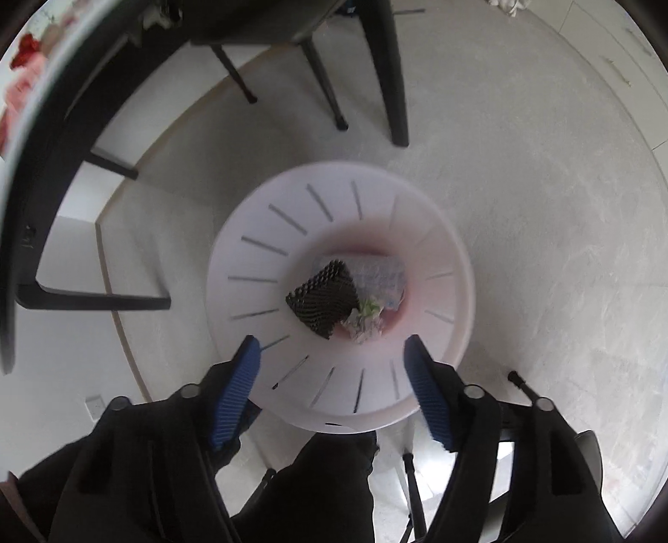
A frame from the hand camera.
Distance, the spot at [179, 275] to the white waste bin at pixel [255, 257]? 80.0 cm.
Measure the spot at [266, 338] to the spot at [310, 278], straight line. 10.5 cm.
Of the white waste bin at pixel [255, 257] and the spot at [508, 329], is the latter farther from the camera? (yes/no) Yes.
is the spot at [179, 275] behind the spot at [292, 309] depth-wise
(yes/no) Yes.
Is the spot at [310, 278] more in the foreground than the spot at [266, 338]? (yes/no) No.
